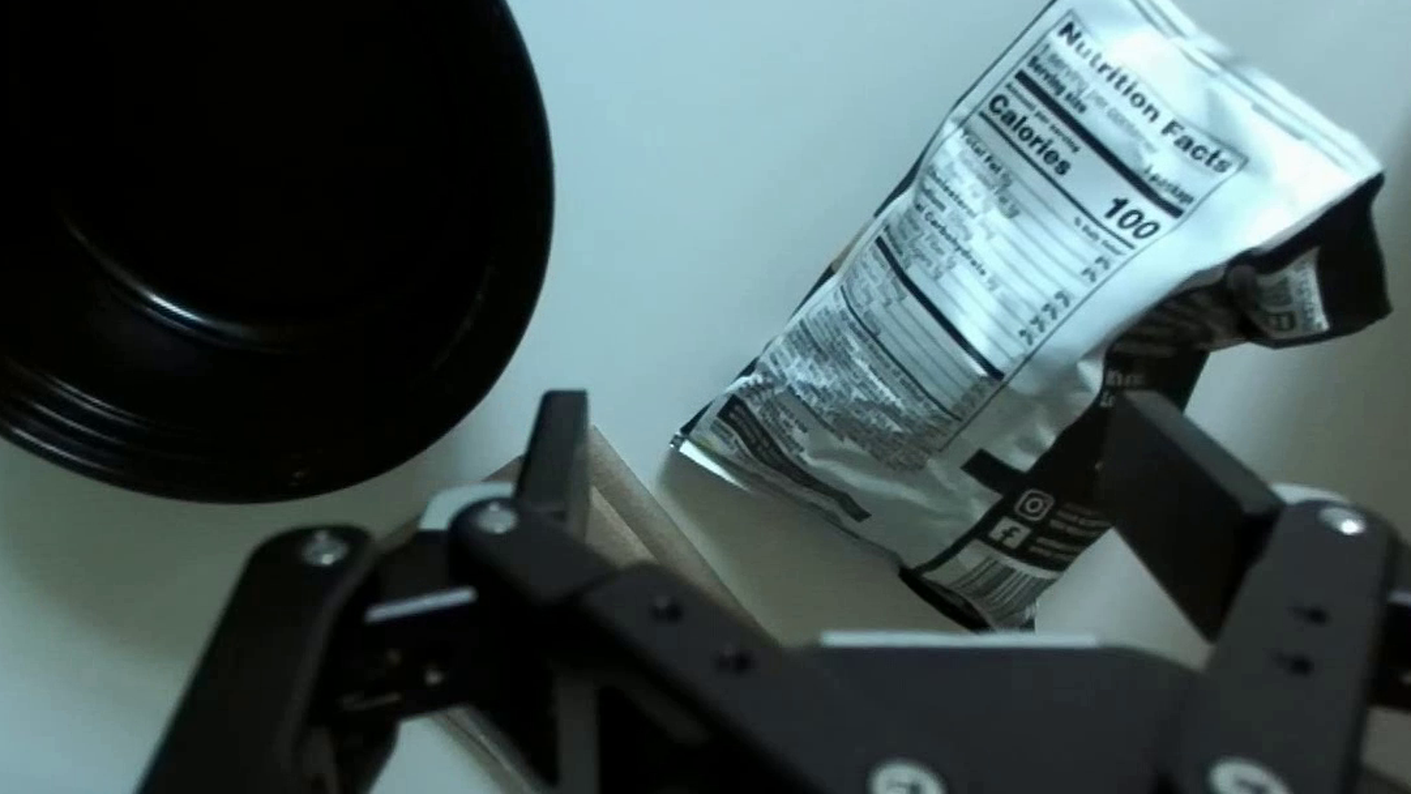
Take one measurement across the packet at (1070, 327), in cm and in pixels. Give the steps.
Actual span ≈ 14.7 cm
Edges: (885, 547), (1276, 84)
Apparent span = sqrt((1276 - 885)^2 + (547 - 84)^2) = 606 px
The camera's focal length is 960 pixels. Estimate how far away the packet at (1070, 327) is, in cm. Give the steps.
Distance from the camera = focal length * actual span / apparent span = 960 * 14.7 / 606 = 23.3 cm
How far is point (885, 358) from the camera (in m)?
0.24
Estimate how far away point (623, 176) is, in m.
0.27
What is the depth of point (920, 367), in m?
0.23
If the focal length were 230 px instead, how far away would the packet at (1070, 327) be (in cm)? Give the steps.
Distance from the camera = focal length * actual span / apparent span = 230 * 14.7 / 606 = 5.6 cm
